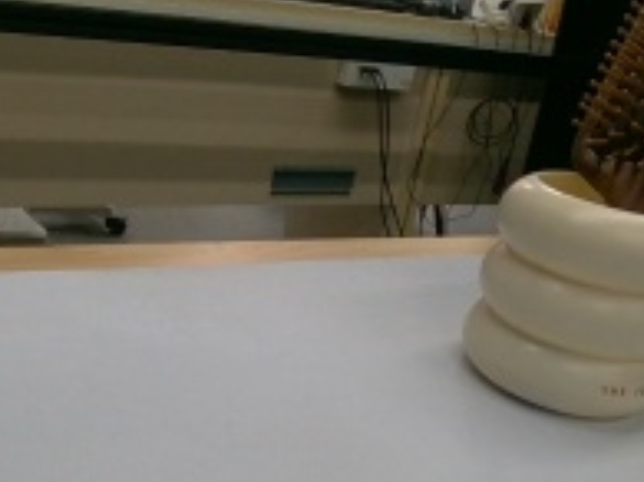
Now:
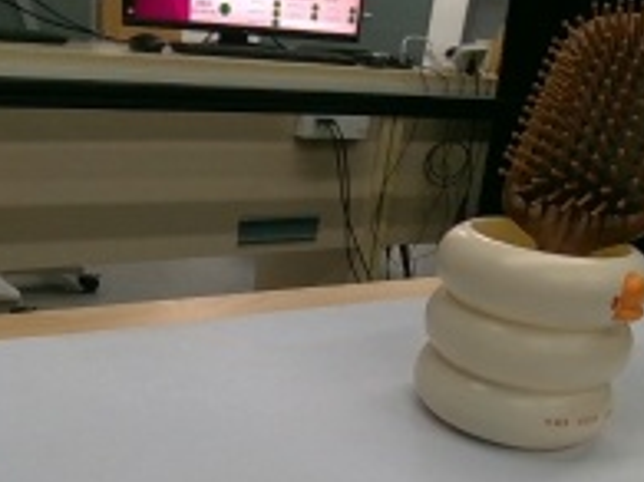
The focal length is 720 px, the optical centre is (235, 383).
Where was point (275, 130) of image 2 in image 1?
[317, 76]
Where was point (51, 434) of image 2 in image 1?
[85, 370]
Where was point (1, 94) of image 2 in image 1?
[39, 20]
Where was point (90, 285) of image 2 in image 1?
[117, 228]
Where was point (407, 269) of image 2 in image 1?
[441, 229]
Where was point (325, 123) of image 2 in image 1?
[369, 72]
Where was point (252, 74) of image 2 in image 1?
[295, 15]
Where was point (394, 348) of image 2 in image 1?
[439, 305]
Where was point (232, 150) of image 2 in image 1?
[271, 95]
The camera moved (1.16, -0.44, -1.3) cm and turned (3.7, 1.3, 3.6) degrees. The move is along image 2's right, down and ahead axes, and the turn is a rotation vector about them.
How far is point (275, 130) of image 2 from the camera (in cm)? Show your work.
In image 1: (317, 76)
Lens distortion: small
Without the rotation = (317, 76) rotated by (-3.7, -1.3, -3.6) degrees = (281, 126)
Parallax in x = 281 - 275 = 6 px, too small to triangulate
Depth ≈ 154.9 cm
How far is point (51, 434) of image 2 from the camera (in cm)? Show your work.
In image 1: (85, 370)
Lens distortion: small
Without the rotation = (85, 370) rotated by (-3.7, -1.3, -3.6) degrees = (69, 427)
Parallax in x = 69 - 51 = 18 px
Pixels from centre = 69 - 235 = -166 px
Depth = (focal length × move right - pixels from centre × move ahead) / parallax = (720 × 1.16 - (-166) × (-1.3)) / 18 = (835.2 - 215.8) / 18 = 619.4 / 18 = 34.4 cm
